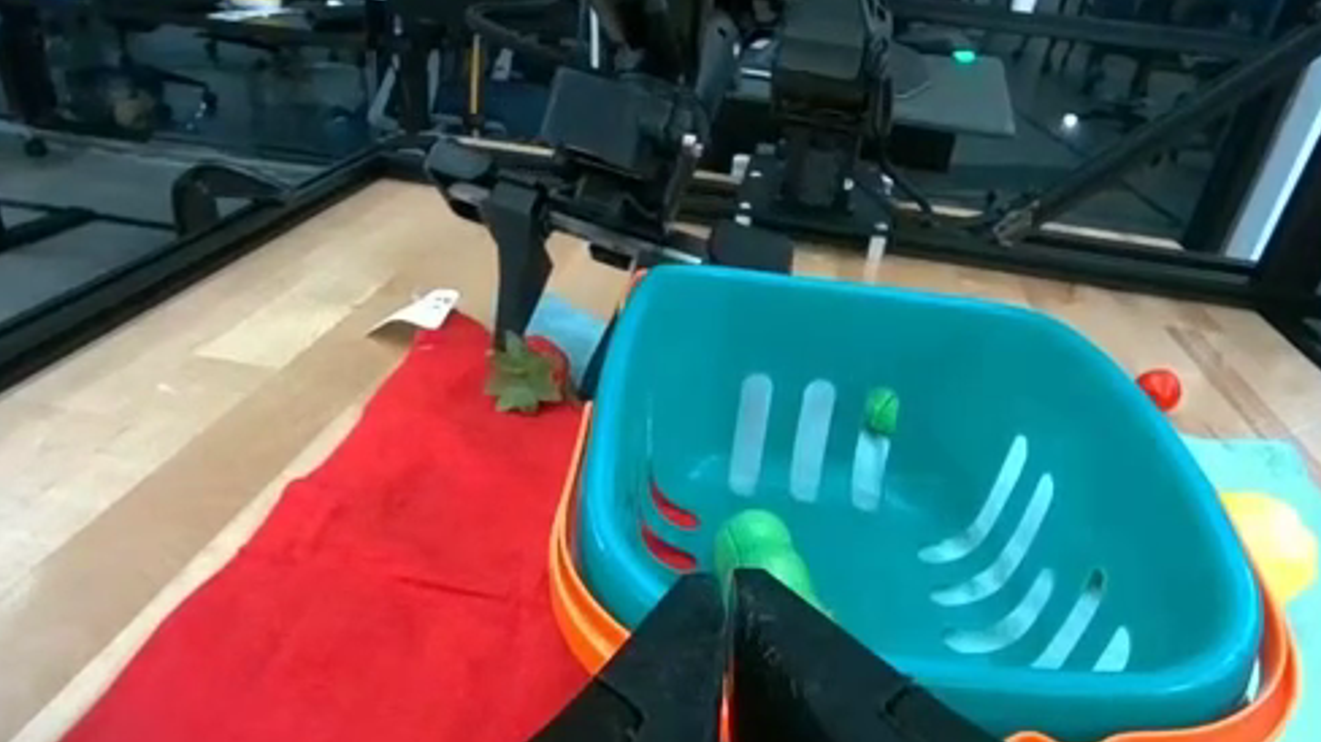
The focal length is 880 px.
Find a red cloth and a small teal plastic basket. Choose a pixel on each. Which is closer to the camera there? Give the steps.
Red cloth: at (361, 656), depth: about 27.2 cm
Small teal plastic basket: at (1019, 540), depth: about 31.7 cm
Comparison: 27.2 < 31.7
Closer: red cloth
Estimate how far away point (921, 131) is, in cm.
92.2
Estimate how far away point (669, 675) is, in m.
0.074
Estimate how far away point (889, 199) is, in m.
0.693
